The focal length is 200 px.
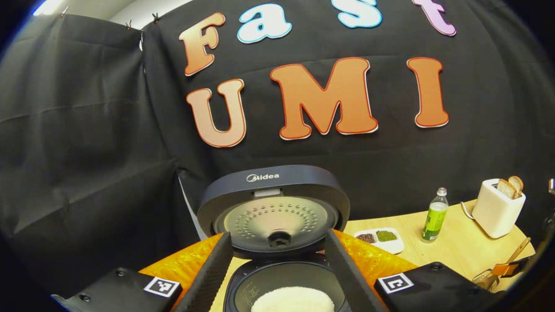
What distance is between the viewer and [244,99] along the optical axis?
2.347 feet

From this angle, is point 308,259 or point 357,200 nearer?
point 308,259

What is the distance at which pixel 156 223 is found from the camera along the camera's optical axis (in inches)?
29.73

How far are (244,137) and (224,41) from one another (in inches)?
18.82

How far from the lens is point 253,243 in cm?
32.8

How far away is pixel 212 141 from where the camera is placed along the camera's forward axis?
0.835 m

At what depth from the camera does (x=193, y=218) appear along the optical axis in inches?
40.88

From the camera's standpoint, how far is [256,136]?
747 millimetres

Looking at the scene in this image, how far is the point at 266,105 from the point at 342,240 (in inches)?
25.15

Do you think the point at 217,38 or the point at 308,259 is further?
the point at 217,38

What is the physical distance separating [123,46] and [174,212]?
1.055 meters

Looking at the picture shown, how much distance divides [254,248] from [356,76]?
0.618m

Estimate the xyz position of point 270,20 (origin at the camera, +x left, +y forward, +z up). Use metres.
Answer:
(0.022, 0.592, 0.589)

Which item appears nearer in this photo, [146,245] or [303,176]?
[303,176]

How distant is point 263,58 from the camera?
643 millimetres

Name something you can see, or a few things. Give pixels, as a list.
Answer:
- rice cooker (288, 303)

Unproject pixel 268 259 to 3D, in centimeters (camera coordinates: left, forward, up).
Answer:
(1.6, 33.9, -23.0)

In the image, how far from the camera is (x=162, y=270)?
81mm
